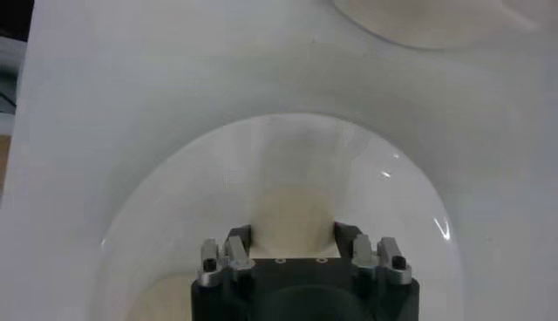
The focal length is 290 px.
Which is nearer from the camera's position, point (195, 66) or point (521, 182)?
point (195, 66)

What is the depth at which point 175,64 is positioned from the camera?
0.234m

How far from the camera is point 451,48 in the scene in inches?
11.14

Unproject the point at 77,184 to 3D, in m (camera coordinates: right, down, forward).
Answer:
(-0.159, 0.014, 0.221)

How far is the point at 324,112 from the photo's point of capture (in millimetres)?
259

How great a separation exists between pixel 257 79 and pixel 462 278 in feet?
0.927

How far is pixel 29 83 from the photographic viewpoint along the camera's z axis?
214 millimetres

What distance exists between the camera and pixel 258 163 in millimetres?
231

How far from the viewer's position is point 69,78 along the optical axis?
219 millimetres

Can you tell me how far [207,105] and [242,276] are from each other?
0.480 ft

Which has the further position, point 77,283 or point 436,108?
point 436,108

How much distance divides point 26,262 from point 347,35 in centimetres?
32.1

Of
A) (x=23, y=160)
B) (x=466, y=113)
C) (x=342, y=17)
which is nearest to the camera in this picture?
(x=23, y=160)

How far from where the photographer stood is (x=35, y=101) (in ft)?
0.704

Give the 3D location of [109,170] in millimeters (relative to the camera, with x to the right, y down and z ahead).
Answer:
(-136, 4, 225)

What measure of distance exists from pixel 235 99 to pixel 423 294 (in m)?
0.247

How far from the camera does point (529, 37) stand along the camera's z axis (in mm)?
300

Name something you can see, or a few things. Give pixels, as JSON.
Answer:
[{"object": "bun", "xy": [295, 220]}]
